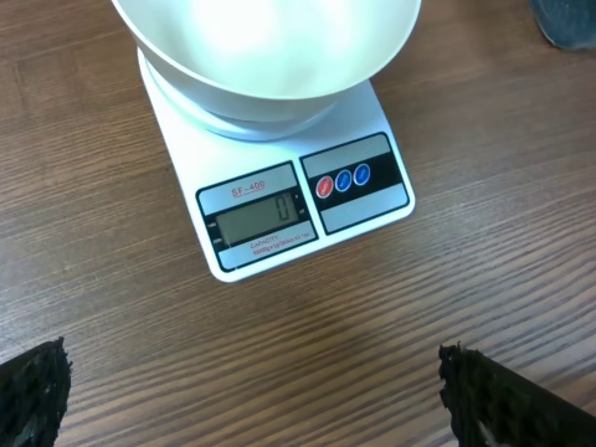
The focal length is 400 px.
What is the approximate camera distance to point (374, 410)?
0.273 metres

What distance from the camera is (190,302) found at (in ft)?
0.844

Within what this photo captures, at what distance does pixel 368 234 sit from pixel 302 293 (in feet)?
0.214

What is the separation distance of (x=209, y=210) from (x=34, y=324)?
127 millimetres

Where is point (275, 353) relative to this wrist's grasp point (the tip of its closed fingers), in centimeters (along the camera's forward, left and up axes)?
(16.9, 0.7, -5.1)

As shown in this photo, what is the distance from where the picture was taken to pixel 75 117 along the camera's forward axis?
26.2 centimetres

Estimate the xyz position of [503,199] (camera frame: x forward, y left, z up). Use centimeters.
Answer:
(32.9, -16.1, 1.9)

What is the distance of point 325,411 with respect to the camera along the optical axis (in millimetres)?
265

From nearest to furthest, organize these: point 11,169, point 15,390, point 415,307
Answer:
point 15,390
point 11,169
point 415,307

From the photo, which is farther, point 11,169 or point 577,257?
point 577,257

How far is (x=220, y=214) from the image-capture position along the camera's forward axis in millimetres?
253

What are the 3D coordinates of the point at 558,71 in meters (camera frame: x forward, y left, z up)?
(0.369, -0.226, 0.133)

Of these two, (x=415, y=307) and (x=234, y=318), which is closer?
(x=234, y=318)

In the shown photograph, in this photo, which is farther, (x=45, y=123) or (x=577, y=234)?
(x=577, y=234)

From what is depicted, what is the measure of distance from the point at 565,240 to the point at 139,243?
0.326 meters

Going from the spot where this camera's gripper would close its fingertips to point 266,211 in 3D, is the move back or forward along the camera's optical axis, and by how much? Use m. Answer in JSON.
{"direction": "forward", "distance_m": 0.166}

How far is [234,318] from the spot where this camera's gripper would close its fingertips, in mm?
173

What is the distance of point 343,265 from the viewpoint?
0.287m

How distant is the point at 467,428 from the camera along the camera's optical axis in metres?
0.094

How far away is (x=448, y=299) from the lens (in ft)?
0.989

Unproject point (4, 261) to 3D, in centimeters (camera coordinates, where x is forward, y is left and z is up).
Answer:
(23.4, 18.2, -2.4)

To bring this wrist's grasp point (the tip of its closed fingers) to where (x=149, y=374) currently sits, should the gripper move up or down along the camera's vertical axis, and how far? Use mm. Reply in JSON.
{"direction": "down", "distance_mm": 60}

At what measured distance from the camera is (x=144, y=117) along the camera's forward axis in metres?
0.273

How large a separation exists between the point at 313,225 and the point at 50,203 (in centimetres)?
17.2

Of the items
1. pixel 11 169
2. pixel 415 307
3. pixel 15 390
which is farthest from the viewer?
pixel 415 307

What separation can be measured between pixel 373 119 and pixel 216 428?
23.0 centimetres
